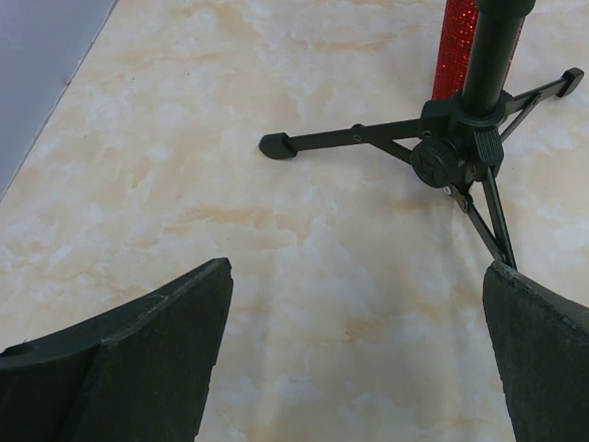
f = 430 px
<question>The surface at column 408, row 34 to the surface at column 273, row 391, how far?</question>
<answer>around 24.6 cm</answer>
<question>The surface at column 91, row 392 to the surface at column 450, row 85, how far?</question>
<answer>around 21.4 cm</answer>
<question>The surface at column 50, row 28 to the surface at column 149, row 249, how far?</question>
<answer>around 23.4 cm</answer>
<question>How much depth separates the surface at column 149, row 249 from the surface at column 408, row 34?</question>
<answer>around 4.3 cm</answer>
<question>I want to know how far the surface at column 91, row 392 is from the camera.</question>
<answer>around 7.9 cm</answer>
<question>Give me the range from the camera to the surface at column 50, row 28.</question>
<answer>around 36.8 cm</answer>
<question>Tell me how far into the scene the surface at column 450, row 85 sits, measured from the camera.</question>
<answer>around 22.4 cm</answer>
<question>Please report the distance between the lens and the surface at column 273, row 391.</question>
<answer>around 20.3 cm</answer>
